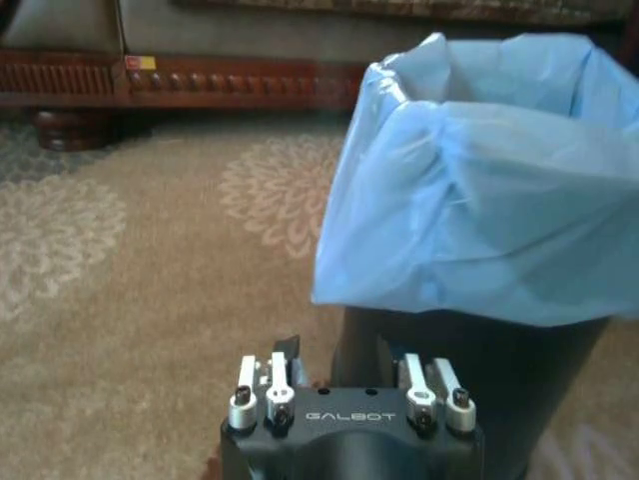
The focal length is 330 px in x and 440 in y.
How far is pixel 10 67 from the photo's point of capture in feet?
2.02

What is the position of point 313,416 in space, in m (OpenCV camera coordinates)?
(-0.005, 0.051, 0.128)

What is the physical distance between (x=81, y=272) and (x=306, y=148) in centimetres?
52.4

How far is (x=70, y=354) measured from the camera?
1.265 ft

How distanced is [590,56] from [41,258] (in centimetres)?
70.2

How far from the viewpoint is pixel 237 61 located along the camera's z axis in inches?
28.60

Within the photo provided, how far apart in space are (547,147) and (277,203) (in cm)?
52.3

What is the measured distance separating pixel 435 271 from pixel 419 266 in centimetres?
1.0

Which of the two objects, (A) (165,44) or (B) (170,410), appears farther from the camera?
(A) (165,44)

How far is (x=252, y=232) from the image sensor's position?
1.908ft

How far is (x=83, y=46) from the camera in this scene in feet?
2.11

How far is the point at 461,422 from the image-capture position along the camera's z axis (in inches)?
4.72

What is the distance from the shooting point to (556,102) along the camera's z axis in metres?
0.30

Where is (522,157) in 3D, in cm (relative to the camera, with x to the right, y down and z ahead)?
(10.7, -3.5, 17.6)

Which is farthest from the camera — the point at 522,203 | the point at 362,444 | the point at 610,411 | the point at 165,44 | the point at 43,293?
the point at 165,44

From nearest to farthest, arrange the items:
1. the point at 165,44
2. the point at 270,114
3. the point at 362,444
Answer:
the point at 362,444
the point at 165,44
the point at 270,114

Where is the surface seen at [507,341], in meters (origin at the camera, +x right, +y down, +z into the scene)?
(0.126, 0.050, 0.224)

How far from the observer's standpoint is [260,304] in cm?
47.0

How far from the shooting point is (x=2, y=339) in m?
0.39

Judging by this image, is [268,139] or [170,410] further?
[268,139]

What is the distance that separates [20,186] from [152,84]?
281 millimetres

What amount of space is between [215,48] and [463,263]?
688mm
